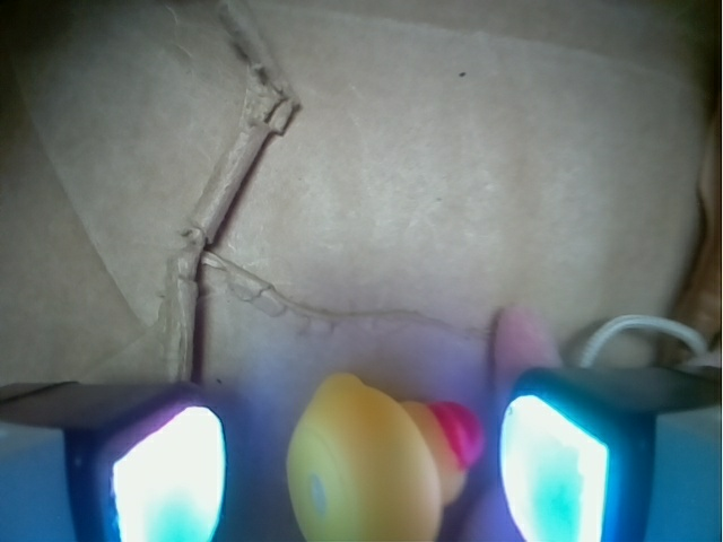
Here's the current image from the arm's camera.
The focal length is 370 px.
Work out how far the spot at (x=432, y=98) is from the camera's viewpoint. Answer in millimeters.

90 millimeters from the camera.

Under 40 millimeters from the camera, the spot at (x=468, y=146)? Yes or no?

No

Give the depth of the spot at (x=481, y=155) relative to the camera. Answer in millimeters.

Depth: 89 millimeters.

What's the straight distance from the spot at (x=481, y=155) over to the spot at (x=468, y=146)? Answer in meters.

Approximately 0.004 meters.

